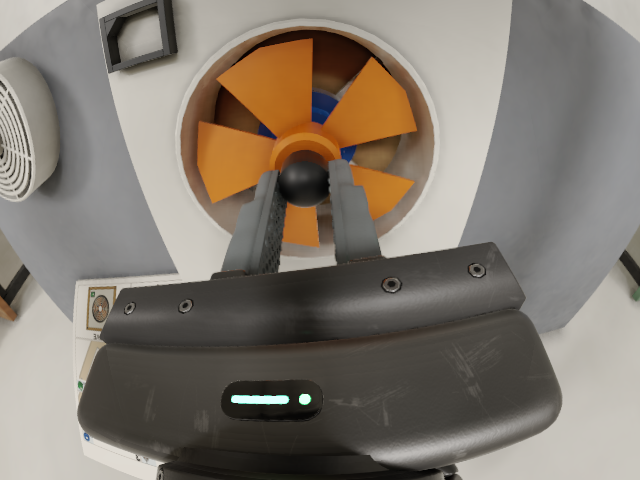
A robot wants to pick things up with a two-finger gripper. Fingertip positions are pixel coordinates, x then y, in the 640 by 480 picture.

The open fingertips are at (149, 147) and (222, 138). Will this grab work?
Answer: No

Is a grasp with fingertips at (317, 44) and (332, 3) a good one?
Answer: Yes

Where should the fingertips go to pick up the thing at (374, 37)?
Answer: [[326, 3], [333, 52]]

